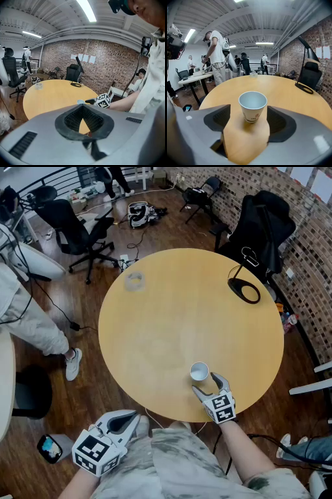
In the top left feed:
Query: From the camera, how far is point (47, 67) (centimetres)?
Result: 302.7 centimetres
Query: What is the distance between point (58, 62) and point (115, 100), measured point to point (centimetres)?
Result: 339.6 centimetres
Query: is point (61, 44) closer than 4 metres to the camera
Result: yes
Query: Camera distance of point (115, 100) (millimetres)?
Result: 1685 millimetres
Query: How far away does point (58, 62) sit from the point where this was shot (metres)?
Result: 2.516 metres
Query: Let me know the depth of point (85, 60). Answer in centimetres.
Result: 194.3 centimetres
